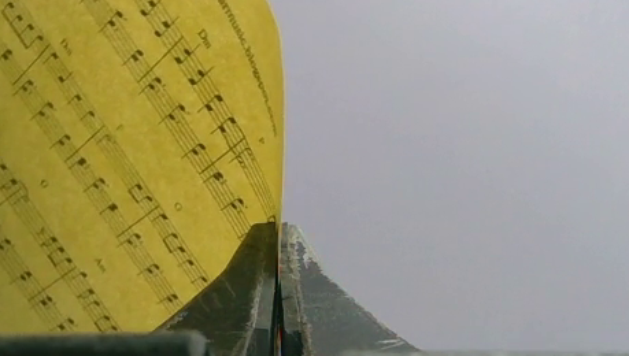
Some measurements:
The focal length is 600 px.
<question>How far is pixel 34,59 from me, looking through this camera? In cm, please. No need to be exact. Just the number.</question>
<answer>16</answer>
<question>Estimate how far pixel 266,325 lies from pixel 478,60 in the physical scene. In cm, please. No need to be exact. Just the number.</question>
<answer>52</answer>
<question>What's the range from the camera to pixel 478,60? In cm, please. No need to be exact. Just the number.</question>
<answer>56</answer>
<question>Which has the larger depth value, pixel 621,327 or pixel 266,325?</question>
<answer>pixel 621,327</answer>
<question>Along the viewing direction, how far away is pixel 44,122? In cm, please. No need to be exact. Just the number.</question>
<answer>17</answer>
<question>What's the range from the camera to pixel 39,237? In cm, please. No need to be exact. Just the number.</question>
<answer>18</answer>
